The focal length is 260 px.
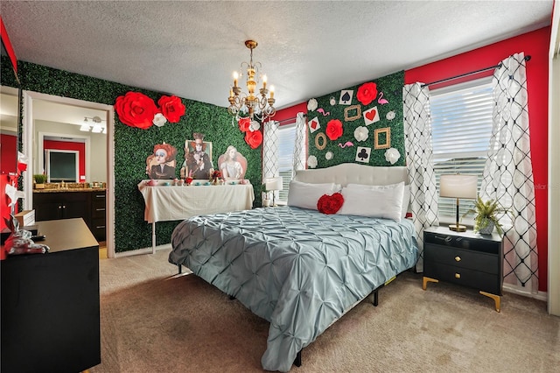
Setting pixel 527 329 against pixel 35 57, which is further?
pixel 35 57

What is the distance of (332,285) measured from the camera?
1.66 metres

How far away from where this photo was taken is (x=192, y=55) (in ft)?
9.50

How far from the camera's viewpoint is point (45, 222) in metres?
2.10

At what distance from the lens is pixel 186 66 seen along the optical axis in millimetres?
3189

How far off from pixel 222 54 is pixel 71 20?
1.34 m

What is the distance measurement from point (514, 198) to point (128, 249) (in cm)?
486

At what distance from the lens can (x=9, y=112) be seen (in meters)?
1.73

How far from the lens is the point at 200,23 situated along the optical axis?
2299 mm

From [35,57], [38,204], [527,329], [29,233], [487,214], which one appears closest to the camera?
[29,233]

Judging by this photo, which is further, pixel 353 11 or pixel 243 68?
pixel 243 68

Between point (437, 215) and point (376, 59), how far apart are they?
6.46 feet

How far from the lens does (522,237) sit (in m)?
2.42

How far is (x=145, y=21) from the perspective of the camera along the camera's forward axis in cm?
227

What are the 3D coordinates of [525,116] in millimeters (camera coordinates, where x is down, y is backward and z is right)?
(-653, -2412, 2303)

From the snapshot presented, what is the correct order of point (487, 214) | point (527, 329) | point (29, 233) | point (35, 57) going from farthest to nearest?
1. point (35, 57)
2. point (487, 214)
3. point (527, 329)
4. point (29, 233)

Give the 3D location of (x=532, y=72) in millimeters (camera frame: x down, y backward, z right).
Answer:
(-1082, -2436, 2391)

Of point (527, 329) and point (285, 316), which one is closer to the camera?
point (285, 316)

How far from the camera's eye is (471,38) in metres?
2.57

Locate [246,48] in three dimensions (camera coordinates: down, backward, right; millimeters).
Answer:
(-1469, -2740, -359)

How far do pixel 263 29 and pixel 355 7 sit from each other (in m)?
0.82

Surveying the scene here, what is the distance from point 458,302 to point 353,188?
1.56m

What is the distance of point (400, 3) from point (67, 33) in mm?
3011
